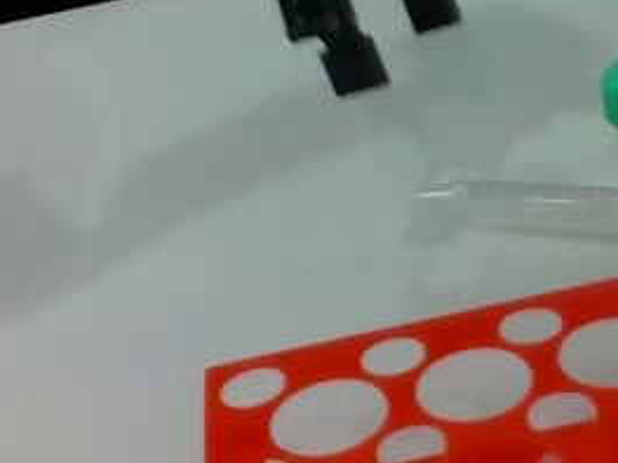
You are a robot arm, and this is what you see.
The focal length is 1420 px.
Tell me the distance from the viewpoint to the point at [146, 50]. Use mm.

723 mm.

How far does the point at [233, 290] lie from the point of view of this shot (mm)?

532 mm.

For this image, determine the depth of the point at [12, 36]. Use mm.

766 mm.

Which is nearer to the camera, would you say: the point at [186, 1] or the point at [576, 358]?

The point at [576, 358].

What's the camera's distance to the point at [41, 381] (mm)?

507 mm.

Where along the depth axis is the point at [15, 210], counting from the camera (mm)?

610 mm.

